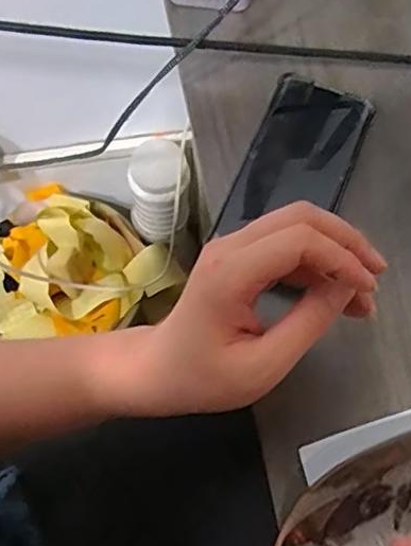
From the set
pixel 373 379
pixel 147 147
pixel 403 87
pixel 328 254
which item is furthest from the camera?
pixel 147 147

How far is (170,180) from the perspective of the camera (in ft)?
2.43

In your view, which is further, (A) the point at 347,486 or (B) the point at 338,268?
(A) the point at 347,486

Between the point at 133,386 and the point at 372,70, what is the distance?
0.33 metres

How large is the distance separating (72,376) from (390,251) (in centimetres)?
23.6

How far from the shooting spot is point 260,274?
282 millimetres

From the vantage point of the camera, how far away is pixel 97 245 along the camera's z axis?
0.91 meters

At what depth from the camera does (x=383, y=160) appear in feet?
1.50

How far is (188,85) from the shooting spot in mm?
490

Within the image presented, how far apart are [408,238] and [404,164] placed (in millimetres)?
61

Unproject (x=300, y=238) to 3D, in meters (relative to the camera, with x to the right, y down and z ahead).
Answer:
(0.043, -0.016, 0.277)

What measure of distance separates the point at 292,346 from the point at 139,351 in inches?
3.35

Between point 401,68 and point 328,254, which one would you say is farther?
point 401,68

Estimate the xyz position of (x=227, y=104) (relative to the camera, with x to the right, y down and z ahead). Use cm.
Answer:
(1.8, -13.7, 48.3)

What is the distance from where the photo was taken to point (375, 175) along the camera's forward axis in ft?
1.48

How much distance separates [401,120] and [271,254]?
25.4 cm

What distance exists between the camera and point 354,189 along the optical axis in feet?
1.46

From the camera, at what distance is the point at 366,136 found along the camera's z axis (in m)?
0.46

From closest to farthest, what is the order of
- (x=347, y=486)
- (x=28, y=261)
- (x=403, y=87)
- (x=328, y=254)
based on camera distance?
(x=328, y=254) → (x=347, y=486) → (x=403, y=87) → (x=28, y=261)

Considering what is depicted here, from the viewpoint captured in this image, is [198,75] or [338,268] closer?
[338,268]

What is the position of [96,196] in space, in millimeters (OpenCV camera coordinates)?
(-169, -119, 935)

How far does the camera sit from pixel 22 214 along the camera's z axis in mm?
911

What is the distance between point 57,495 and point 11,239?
50.6 cm
